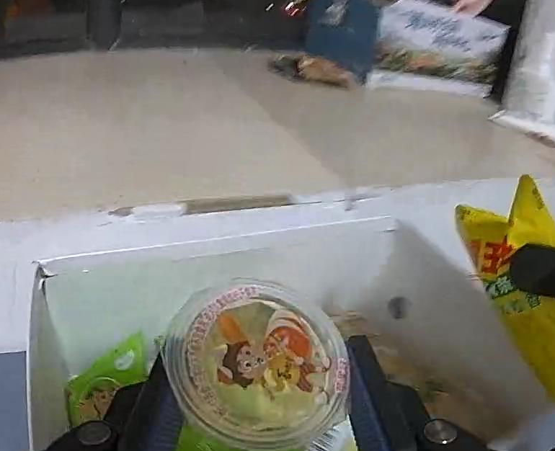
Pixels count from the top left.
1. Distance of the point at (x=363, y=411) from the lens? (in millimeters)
95 millimetres.
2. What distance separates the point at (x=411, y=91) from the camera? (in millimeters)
707 millimetres.
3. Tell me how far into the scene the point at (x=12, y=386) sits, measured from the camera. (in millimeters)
295 millimetres.
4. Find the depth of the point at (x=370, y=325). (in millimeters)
391 millimetres.
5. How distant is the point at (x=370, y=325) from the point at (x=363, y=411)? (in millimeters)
307 millimetres.
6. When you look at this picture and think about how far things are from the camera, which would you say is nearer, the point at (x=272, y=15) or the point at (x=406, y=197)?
The point at (x=406, y=197).
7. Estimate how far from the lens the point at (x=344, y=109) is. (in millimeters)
557 millimetres.
